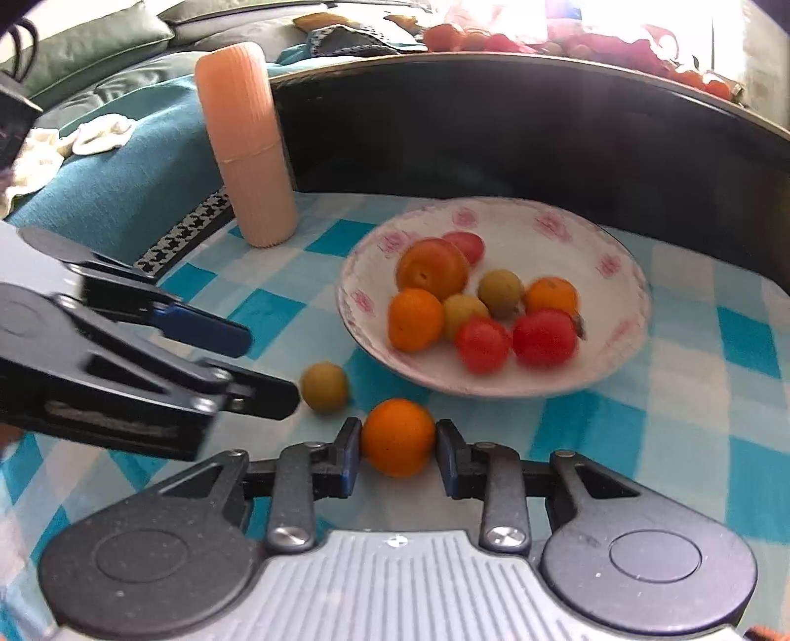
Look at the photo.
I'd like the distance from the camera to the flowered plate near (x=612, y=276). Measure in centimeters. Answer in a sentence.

Along the camera's viewing axis, the flowered plate near (x=612, y=276) is 20.1 cm out.

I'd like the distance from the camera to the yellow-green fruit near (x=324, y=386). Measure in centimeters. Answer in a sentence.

Along the camera's viewing axis, the yellow-green fruit near (x=324, y=386) is 17.7 cm out.

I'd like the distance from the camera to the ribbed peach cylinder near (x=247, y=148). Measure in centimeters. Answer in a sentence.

Along the camera's viewing axis, the ribbed peach cylinder near (x=247, y=148) is 25.1 cm out.

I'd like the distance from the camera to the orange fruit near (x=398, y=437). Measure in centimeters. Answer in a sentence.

Along the camera's viewing axis, the orange fruit near (x=398, y=437) is 12.8 cm out.

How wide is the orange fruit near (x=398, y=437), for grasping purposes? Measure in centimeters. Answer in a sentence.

Side to side, the width of the orange fruit near (x=398, y=437) is about 2.7 cm.

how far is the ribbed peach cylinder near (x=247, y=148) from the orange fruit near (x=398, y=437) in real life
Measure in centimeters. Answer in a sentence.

The estimated distance from the ribbed peach cylinder near (x=247, y=148) to the orange fruit near (x=398, y=437) is 25.8 cm.

